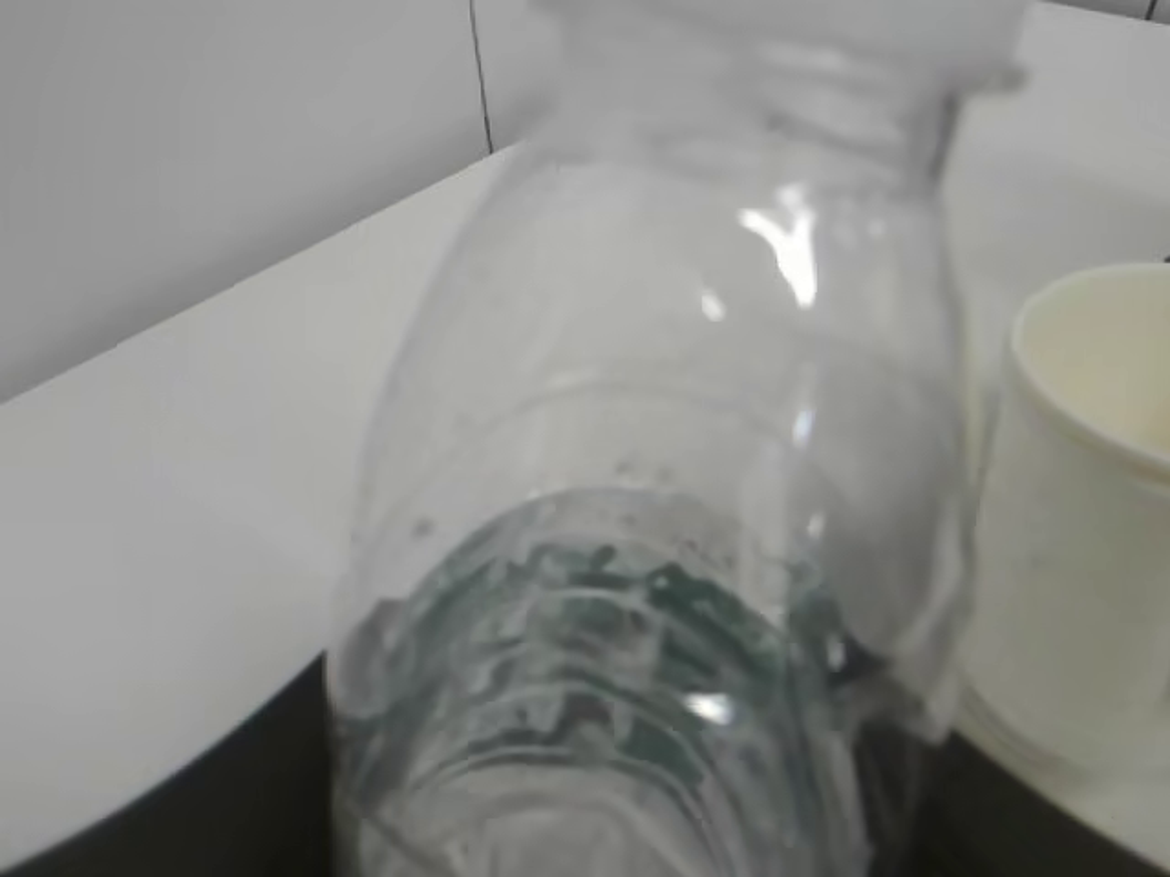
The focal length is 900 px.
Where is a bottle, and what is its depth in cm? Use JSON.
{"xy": [744, 320], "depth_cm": 37.5}
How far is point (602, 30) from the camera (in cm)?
52.3
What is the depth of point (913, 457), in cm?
31.5
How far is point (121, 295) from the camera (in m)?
0.367
